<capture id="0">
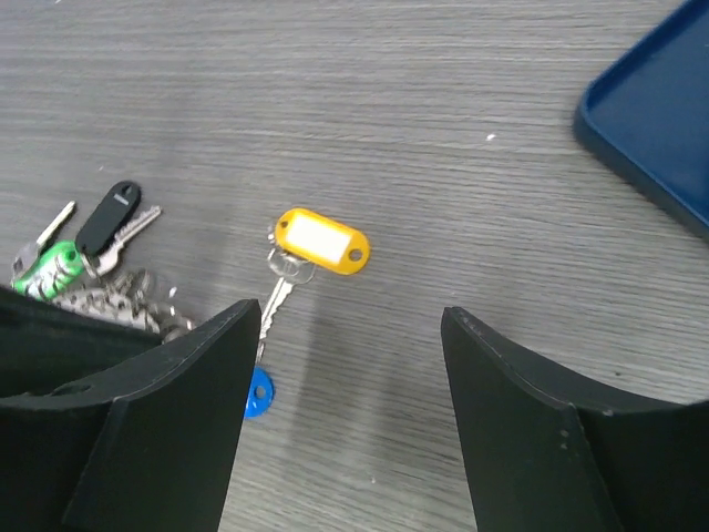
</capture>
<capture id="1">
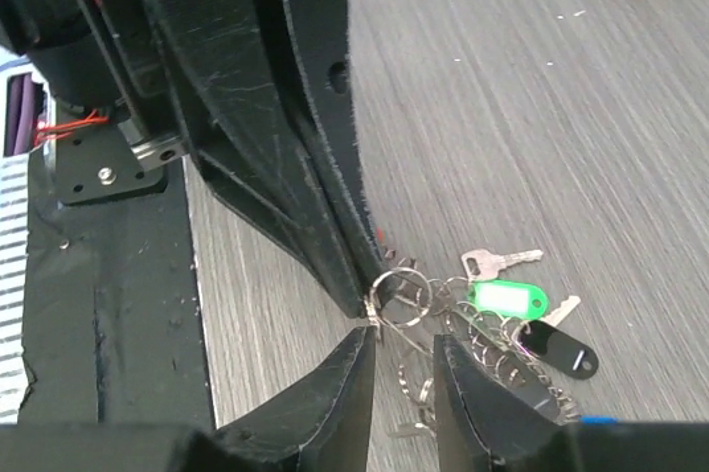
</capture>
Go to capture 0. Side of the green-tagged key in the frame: left.
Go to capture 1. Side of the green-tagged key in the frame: right.
